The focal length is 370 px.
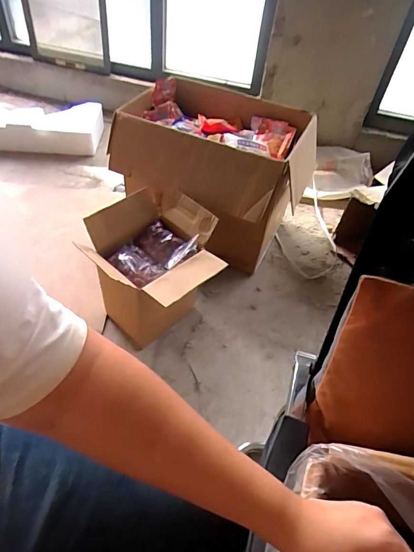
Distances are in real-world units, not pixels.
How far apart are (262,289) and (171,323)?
1.336 ft

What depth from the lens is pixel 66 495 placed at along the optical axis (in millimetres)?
427

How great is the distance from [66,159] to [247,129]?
3.610 feet

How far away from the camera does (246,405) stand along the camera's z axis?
1.169m

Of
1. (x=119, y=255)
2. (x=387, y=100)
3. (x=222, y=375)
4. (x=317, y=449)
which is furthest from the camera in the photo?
(x=387, y=100)

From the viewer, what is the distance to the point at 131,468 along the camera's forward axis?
0.319 m

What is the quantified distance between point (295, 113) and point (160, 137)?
1.750ft

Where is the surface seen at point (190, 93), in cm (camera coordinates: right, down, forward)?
(-6.5, -71.8, 146.2)

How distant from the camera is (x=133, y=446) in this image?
0.998 ft

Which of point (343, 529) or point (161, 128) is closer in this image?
point (343, 529)

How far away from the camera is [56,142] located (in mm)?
1909

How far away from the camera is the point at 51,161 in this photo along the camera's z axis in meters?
1.994

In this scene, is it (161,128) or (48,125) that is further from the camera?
(48,125)

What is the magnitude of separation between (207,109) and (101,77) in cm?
109.5

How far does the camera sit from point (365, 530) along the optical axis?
30.1 cm

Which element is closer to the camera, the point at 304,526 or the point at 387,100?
the point at 304,526

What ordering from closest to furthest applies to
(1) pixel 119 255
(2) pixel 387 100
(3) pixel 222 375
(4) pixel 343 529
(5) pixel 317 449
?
(4) pixel 343 529, (5) pixel 317 449, (1) pixel 119 255, (3) pixel 222 375, (2) pixel 387 100

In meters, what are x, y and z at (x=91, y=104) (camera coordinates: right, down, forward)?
(-0.661, -0.983, 2.129)

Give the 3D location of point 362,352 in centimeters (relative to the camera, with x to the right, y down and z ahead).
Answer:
(18.1, 8.9, 43.2)

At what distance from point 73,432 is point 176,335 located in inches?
39.64

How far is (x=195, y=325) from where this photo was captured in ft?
4.390

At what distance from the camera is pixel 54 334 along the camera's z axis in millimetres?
291

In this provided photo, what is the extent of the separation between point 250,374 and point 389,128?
1592 mm
